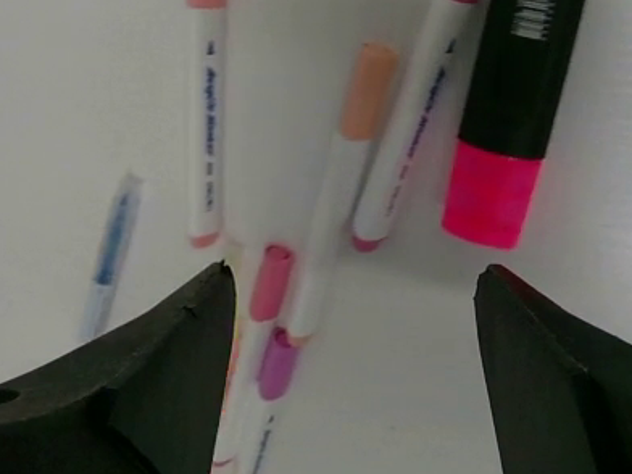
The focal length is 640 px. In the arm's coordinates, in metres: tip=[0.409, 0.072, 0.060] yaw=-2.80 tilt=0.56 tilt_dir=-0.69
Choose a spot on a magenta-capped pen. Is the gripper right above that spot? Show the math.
Magenta-capped pen: at (423, 97)
Spot straight below the gripper: (423, 171)
Error right in the picture ≈ 0.000 m
Error up in the picture ≈ 0.028 m
Picture right, in the arm's axes = (cos(yaw), sin(yaw)) = (cos(-2.80), sin(-2.80)) = (-0.942, -0.335)
Picture up, in the arm's axes = (-sin(yaw), cos(yaw)) = (0.335, -0.942)
Move = error right × picture right + error up × picture up = 0.000 × (-0.942, -0.335) + 0.028 × (0.335, -0.942) = (0.009, -0.026) m
New position = tip + move = (0.409, 0.072) + (0.009, -0.026) = (0.418, 0.046) m
Length of the move = √(0.009² + (-0.026)²) = 0.028 m
Lined up (within 0.02 m)? 0.028 ≥ 0.02, so no
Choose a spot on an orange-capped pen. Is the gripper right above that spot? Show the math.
Orange-capped pen: at (347, 178)
Spot straight below the gripper: (423, 171)
Error right in the picture ≈ -0.026 m
Error up in the picture ≈ -0.005 m
Picture right, in the arm's axes = (cos(yaw), sin(yaw)) = (cos(-2.80), sin(-2.80)) = (-0.942, -0.335)
Picture up, in the arm's axes = (-sin(yaw), cos(yaw)) = (0.335, -0.942)
Move = error right × picture right + error up × picture up = -0.026 × (-0.942, -0.335) + (-0.005) × (0.335, -0.942) = (0.023, 0.013) m
New position = tip + move = (0.409, 0.072) + (0.023, 0.013) = (0.432, 0.085) m
Length of the move = √(0.023² + 0.013²) = 0.026 m
Lined up (within 0.02 m)? 0.026 ≥ 0.02, so no
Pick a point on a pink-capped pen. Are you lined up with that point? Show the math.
Pink-capped pen: at (207, 81)
Spot straight below the gripper: (423, 171)
Error right in the picture ≈ -0.078 m
Error up in the picture ≈ 0.027 m
Picture right, in the arm's axes = (cos(yaw), sin(yaw)) = (cos(-2.80), sin(-2.80)) = (-0.942, -0.335)
Picture up, in the arm's axes = (-sin(yaw), cos(yaw)) = (0.335, -0.942)
Move = error right × picture right + error up × picture up = -0.078 × (-0.942, -0.335) + 0.027 × (0.335, -0.942) = (0.083, 0.001) m
New position = tip + move = (0.409, 0.072) + (0.083, 0.001) = (0.492, 0.073) m
Length of the move = √(0.083² + 0.001²) = 0.083 m
Lined up (within 0.02 m)? 0.083 ≥ 0.02, so no
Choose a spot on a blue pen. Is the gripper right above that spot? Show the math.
Blue pen: at (110, 258)
Spot straight below the gripper: (423, 171)
Error right in the picture ≈ -0.134 m
Error up in the picture ≈ -0.053 m
Picture right, in the arm's axes = (cos(yaw), sin(yaw)) = (cos(-2.80), sin(-2.80)) = (-0.942, -0.335)
Picture up, in the arm's axes = (-sin(yaw), cos(yaw)) = (0.335, -0.942)
Move = error right × picture right + error up × picture up = -0.134 × (-0.942, -0.335) + (-0.053) × (0.335, -0.942) = (0.108, 0.095) m
New position = tip + move = (0.409, 0.072) + (0.108, 0.095) = (0.517, 0.167) m
Length of the move = √(0.108² + 0.095²) = 0.144 m
Lined up (within 0.02 m)? 0.144 ≥ 0.02, so no
